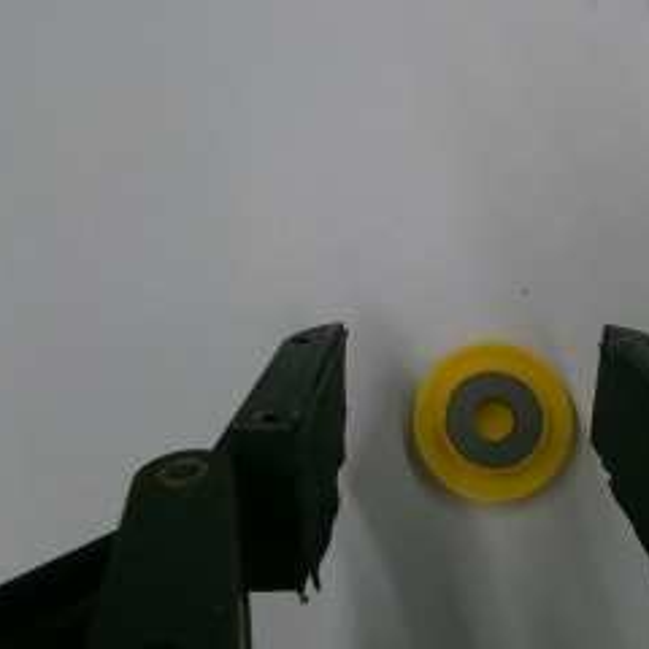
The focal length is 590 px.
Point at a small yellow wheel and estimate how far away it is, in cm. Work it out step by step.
Position in the image: (490, 409)
Endpoints: (493, 344), (493, 501)
Apparent size = 501 - 344 = 157 px
Physical size: about 3.0 cm
Distance = focal length * physical size / apparent size = 590 * 3.0 / 157 = 11.3 cm
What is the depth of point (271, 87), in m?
0.14
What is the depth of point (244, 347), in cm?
12.2
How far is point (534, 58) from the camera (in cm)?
13.6
